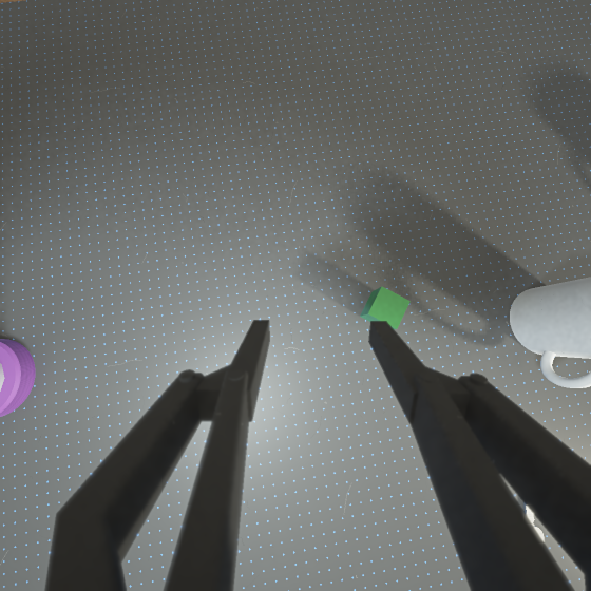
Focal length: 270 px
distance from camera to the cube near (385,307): 298 millimetres
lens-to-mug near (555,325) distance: 278 millimetres
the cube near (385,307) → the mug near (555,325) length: 172 millimetres
